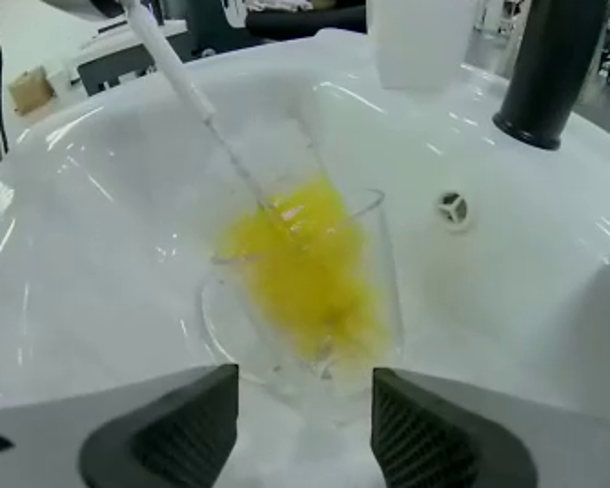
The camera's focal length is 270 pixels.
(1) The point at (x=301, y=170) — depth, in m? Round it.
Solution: 0.24
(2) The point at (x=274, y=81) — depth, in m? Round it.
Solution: 0.24
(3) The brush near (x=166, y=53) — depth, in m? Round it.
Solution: 0.08
